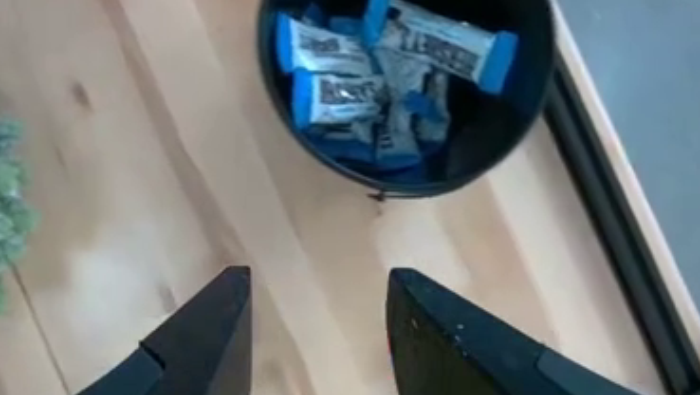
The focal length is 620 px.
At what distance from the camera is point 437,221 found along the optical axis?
1.370ft

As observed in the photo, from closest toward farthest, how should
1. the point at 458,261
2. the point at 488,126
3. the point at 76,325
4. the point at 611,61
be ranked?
the point at 488,126 < the point at 76,325 < the point at 458,261 < the point at 611,61

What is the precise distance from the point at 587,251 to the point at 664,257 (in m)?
0.049

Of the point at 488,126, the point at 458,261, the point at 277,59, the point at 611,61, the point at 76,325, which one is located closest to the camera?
the point at 277,59

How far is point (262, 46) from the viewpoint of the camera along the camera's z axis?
289 millimetres

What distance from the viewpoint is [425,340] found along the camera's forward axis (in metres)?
0.090

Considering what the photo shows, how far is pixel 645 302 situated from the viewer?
42.4 cm

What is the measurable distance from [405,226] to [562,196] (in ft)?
0.358

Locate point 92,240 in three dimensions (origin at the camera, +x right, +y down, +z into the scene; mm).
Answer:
(-165, 27, 380)

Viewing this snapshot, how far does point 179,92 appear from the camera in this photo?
1.292 feet

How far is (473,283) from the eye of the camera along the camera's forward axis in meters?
0.420

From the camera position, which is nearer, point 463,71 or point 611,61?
point 463,71

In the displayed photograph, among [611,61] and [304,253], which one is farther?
[611,61]

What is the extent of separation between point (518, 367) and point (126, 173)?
0.354m

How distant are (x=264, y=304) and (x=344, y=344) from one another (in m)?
0.058

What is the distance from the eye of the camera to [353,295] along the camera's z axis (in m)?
0.406

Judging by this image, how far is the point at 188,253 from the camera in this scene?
0.390 metres

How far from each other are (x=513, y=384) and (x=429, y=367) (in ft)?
0.070

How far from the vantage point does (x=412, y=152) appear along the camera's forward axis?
15.40 inches

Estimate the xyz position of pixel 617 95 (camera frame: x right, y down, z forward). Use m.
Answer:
(0.546, -0.210, 1.343)

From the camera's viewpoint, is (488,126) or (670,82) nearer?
(488,126)

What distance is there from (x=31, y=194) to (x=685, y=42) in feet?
4.557

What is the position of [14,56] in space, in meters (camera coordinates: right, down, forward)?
(-0.217, -0.092, 0.377)
